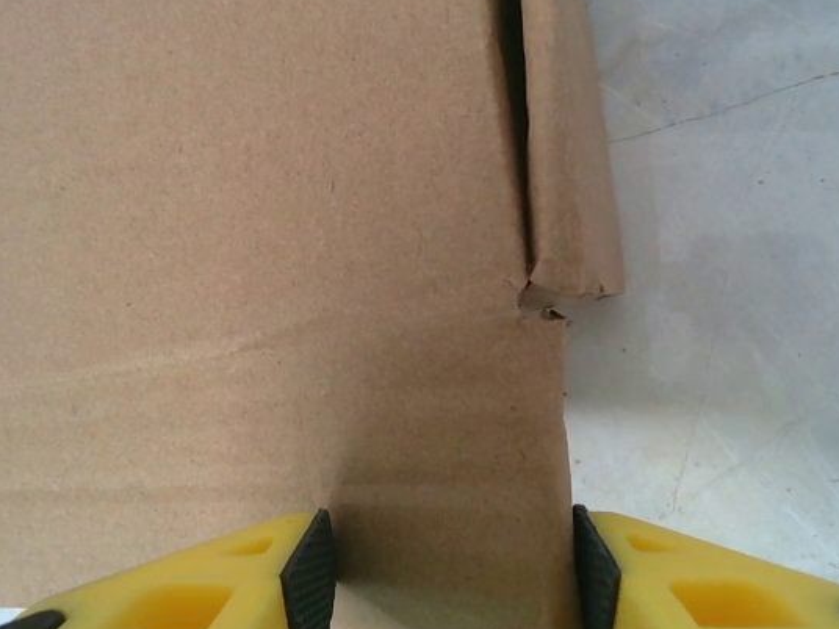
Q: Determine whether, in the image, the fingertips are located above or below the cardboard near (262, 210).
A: Below.
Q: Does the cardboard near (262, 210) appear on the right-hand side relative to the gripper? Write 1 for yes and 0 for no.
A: 0
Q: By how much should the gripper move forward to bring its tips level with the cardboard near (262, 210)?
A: Roughly 3.9 centimeters.
